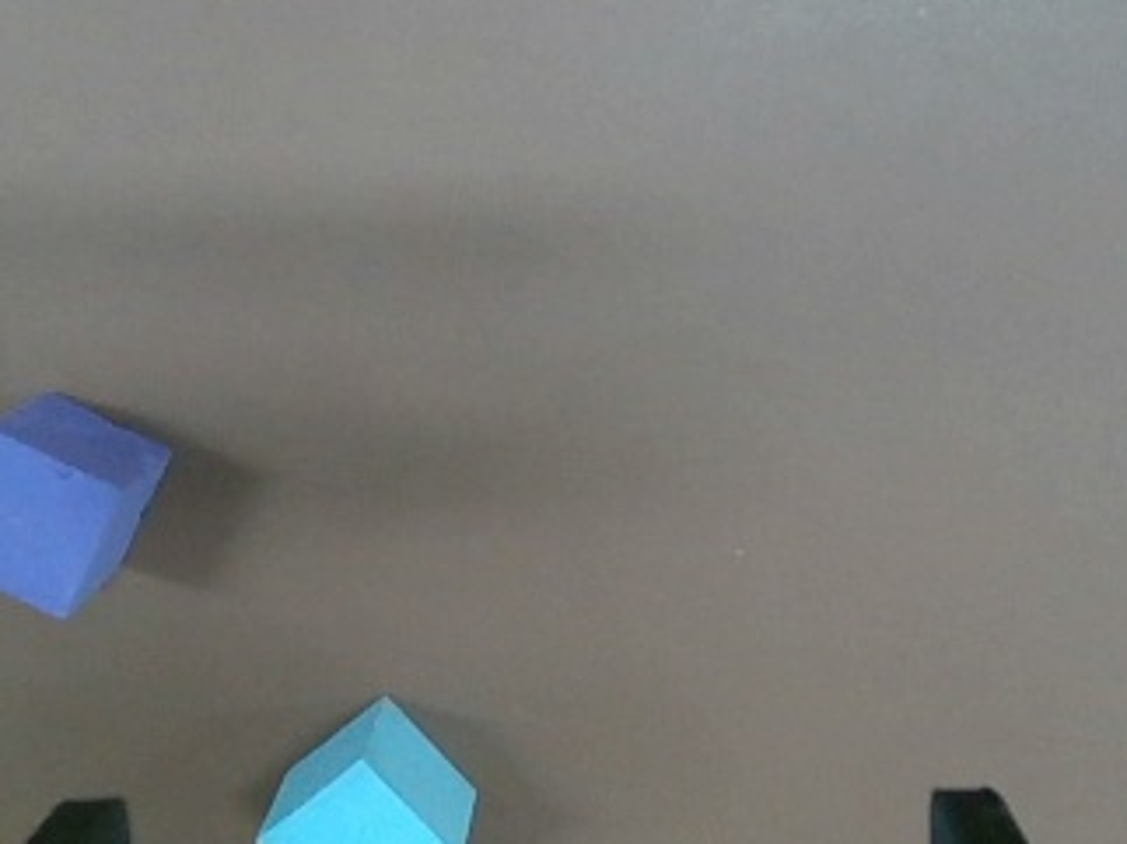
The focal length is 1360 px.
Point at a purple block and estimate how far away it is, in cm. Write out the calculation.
Pixel: (43, 502)
Endpoints: (6, 592), (94, 409)
Apparent span = sqrt((94 - 6)^2 + (592 - 409)^2) = 203 px
Actual span: about 8.0 cm
Depth = focal length * actual span / apparent span = 1360 * 8.0 / 203 = 53.6 cm
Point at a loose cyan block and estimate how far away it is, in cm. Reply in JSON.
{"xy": [365, 817], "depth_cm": 54.2}
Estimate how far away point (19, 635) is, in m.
0.592
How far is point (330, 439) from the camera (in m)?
0.571
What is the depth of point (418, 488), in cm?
57.4
